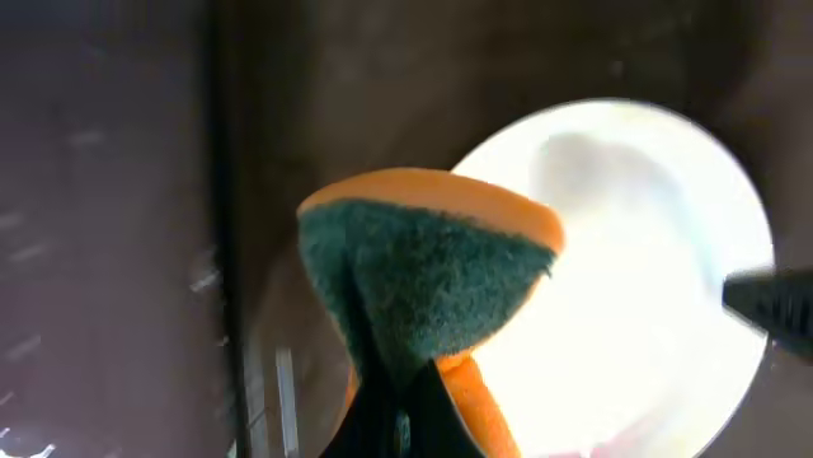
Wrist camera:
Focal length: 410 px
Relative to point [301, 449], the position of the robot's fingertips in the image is higher.
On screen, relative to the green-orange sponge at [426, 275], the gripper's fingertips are lower.
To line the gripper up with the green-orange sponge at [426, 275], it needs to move 0.2 inches right.
